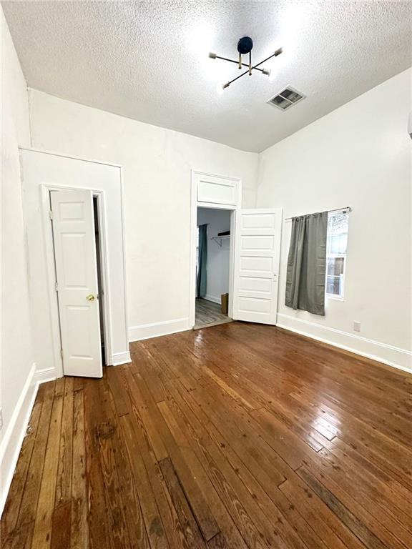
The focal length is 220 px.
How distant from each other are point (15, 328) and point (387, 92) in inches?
177

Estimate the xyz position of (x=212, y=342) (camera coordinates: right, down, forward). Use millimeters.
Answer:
(104, 1033, 3340)

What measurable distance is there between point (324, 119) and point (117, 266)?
358 cm

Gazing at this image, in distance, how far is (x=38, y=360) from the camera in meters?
2.25

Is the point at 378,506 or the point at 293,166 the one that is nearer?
the point at 378,506

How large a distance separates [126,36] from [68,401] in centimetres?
338

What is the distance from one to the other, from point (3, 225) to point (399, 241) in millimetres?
3825

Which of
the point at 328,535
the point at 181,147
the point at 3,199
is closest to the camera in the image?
the point at 328,535

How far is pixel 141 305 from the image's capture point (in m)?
3.42

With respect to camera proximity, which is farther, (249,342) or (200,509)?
(249,342)

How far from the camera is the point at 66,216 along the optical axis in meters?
2.22

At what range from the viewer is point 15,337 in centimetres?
170

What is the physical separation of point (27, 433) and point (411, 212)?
13.7ft

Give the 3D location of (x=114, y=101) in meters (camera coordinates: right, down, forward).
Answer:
(-1.18, -2.24, 2.82)

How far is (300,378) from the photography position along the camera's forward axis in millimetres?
2381

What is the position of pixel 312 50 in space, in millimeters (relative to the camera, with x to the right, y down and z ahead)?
(1037, -2176, 2121)

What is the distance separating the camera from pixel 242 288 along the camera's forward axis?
4.25 m

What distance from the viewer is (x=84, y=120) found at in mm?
2902

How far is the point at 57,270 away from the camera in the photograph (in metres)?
2.27

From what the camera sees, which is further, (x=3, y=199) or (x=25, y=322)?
(x=25, y=322)

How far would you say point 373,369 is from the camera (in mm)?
2545

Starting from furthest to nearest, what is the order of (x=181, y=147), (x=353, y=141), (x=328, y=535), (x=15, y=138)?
(x=181, y=147) > (x=353, y=141) > (x=15, y=138) > (x=328, y=535)

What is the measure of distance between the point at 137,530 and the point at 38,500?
603 millimetres
